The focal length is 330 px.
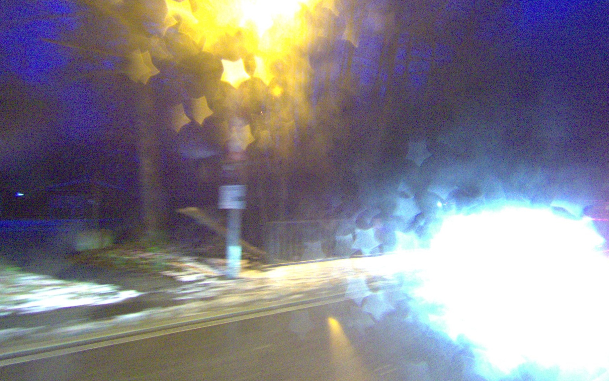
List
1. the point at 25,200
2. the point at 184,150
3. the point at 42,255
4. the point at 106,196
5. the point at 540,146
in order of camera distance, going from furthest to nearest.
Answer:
the point at 106,196 → the point at 25,200 → the point at 540,146 → the point at 184,150 → the point at 42,255

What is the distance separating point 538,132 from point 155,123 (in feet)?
89.4

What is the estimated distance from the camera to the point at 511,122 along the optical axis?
28192mm

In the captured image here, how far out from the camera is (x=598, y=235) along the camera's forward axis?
4150mm

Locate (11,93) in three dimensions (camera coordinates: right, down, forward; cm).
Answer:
(-863, -274, 973)

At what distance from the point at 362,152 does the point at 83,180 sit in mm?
28109

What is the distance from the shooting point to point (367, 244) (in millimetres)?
8139

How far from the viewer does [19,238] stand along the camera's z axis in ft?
39.5

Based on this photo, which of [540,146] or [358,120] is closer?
[358,120]

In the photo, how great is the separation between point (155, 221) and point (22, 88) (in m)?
5.10

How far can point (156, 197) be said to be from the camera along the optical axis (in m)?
9.30

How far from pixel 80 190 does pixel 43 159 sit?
18.0 metres

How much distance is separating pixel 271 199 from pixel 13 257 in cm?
1436

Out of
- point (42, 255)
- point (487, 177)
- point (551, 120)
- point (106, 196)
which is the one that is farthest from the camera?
point (106, 196)

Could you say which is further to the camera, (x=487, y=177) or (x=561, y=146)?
(x=561, y=146)

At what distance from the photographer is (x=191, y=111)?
66.0 ft

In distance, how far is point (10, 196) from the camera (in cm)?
2978

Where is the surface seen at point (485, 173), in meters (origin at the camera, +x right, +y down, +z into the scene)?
(9.34, -0.85, 16.78)

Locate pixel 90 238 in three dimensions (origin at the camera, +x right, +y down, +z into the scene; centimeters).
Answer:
(-566, 121, 870)

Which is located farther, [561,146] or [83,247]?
[561,146]

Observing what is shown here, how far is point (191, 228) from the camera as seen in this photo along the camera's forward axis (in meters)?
17.0

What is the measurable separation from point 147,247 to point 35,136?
668 centimetres

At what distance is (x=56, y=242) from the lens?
1091cm
